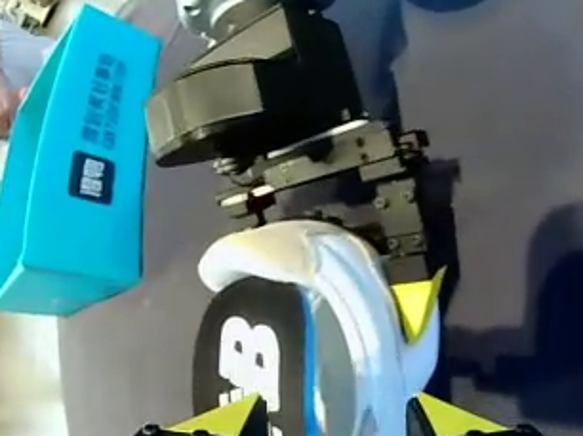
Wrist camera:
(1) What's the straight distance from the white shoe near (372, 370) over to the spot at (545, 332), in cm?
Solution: 10.2
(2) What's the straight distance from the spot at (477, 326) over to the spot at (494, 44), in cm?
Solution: 18.1
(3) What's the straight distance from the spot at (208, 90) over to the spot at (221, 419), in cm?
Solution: 11.4
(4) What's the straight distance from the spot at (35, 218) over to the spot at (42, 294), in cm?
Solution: 12.8
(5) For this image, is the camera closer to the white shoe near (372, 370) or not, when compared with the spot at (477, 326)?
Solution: yep
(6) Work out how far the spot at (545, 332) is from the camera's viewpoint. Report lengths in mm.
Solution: 173
